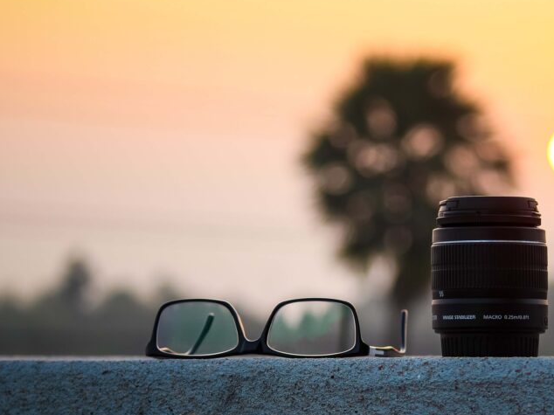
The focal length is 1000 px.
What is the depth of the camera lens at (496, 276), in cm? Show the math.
Opposite edges: (489, 196), (489, 357)
Real span ≈ 33.4 cm
Span in the image = 357 − 196 = 161 px
Depth = focal length × real span ÷ span in the image = 1000 × 33.4 ÷ 161 = 207.5 cm
